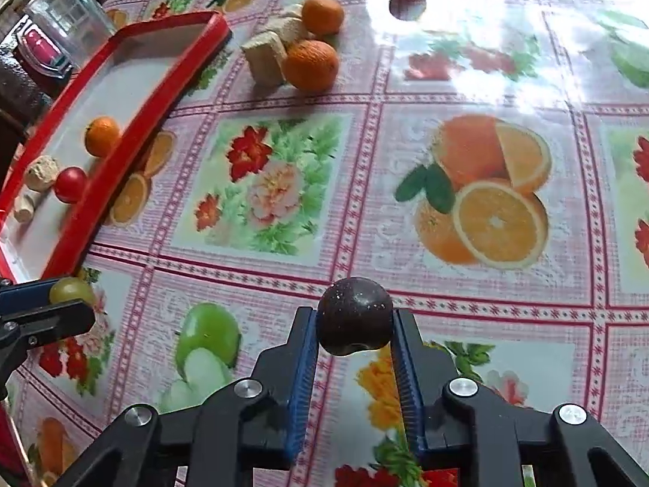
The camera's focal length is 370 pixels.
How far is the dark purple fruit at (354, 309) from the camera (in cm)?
12.5
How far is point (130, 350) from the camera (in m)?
0.18
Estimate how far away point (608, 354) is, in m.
0.13
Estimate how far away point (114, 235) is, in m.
0.23
